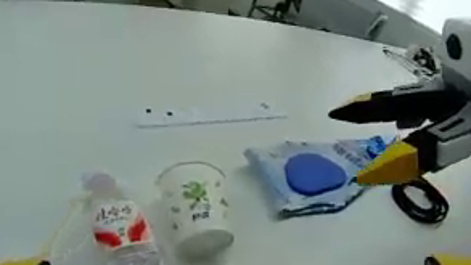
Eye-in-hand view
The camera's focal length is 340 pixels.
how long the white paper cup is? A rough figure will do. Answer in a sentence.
I make the white paper cup about 10 cm.
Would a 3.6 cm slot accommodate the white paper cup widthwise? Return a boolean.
False
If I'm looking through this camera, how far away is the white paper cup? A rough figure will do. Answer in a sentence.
That's 32 cm.
